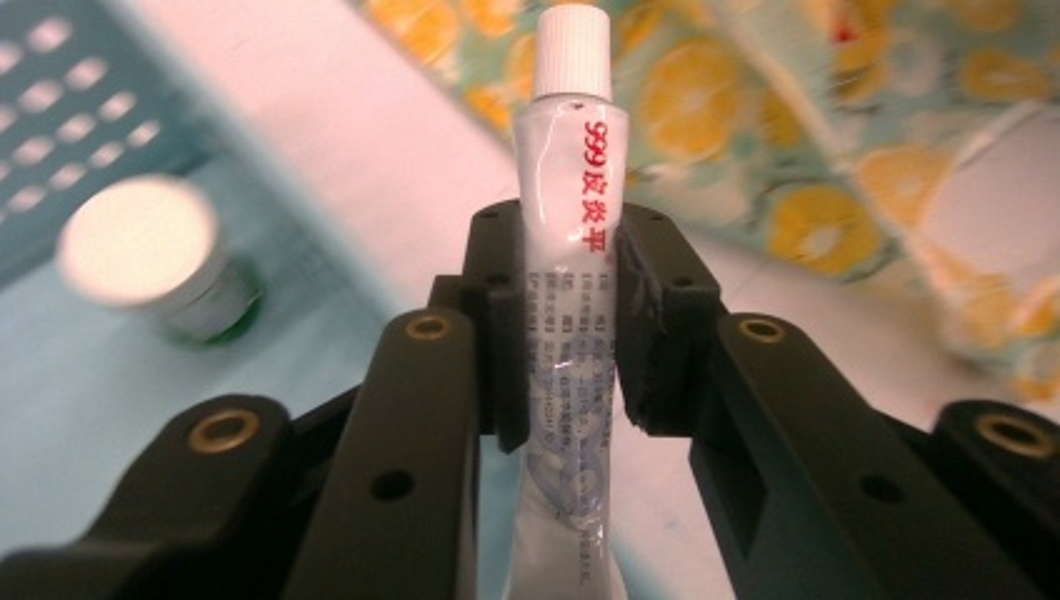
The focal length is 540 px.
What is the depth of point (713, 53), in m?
0.21
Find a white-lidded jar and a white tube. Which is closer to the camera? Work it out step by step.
White-lidded jar: pixel (146, 263), depth: about 15.7 cm
White tube: pixel (571, 128), depth: about 8.8 cm
Depths: 8.8 < 15.7
Closer to the camera: white tube
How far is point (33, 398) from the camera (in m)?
0.19
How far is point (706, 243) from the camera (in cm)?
24.6
